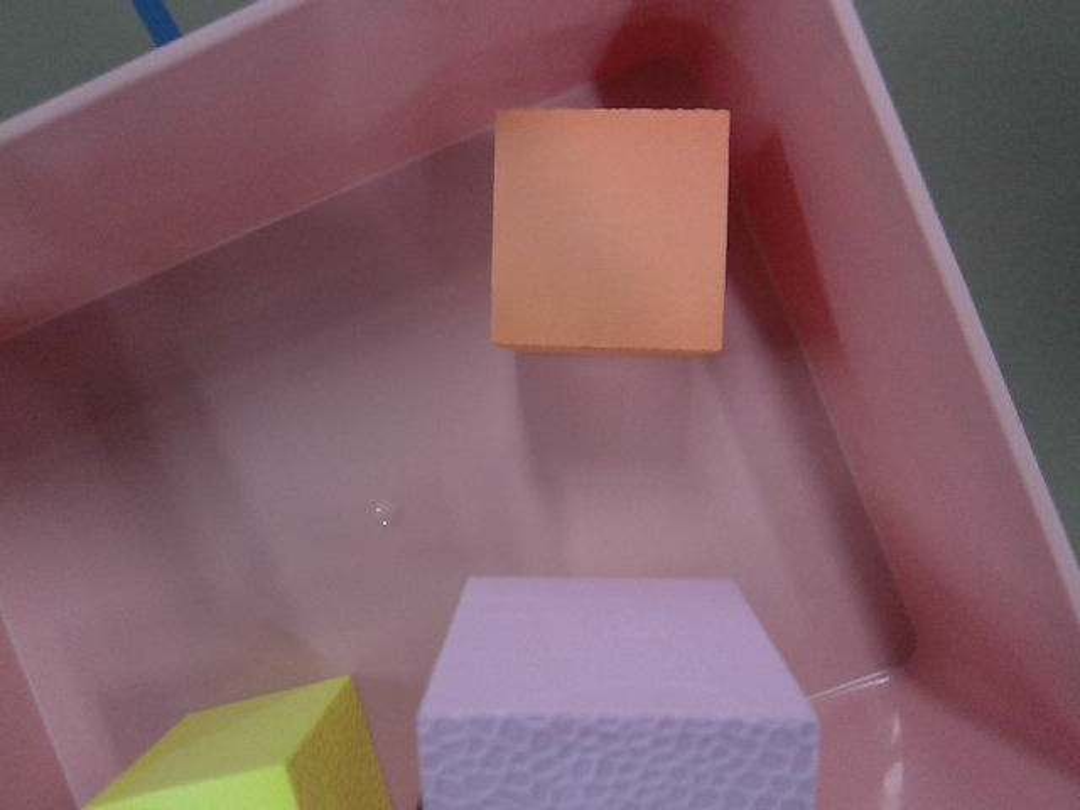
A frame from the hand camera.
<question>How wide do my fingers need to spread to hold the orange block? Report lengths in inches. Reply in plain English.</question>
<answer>Roughly 2.4 in.</answer>
